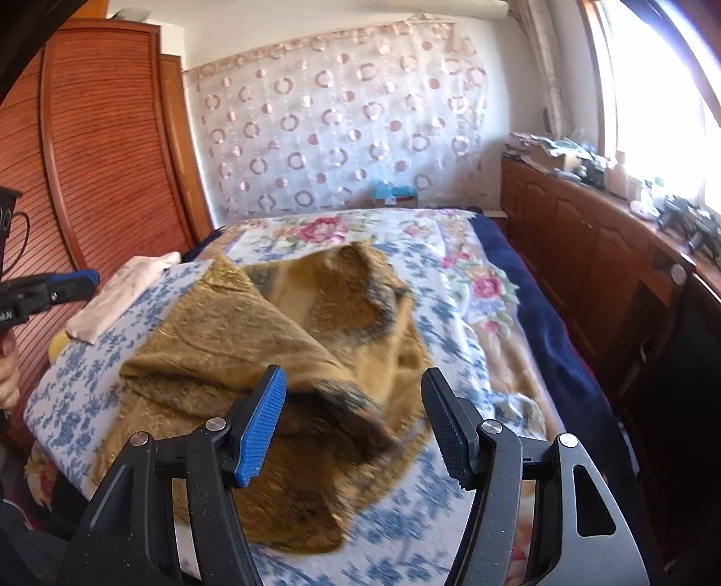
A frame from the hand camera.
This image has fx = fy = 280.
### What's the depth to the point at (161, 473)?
5.0 cm

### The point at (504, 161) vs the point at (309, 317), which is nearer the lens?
the point at (309, 317)

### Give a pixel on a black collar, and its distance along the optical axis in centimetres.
The camera can't see the black collar from here.

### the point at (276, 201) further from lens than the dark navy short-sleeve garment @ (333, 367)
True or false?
I can't find the dark navy short-sleeve garment in this picture.

